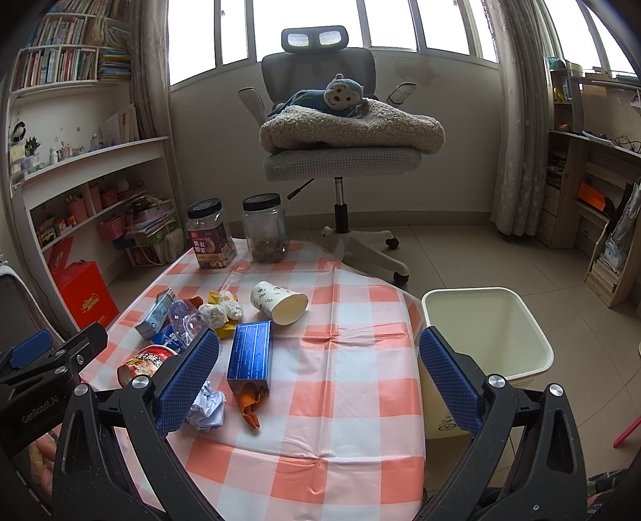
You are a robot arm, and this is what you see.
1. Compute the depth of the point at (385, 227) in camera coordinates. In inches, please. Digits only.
57.2
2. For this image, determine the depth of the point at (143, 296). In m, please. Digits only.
0.529
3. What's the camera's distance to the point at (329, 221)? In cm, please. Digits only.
151.1
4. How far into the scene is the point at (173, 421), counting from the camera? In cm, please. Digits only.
6.1
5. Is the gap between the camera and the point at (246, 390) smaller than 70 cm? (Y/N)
Y
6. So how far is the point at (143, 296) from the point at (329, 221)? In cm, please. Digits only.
116.6
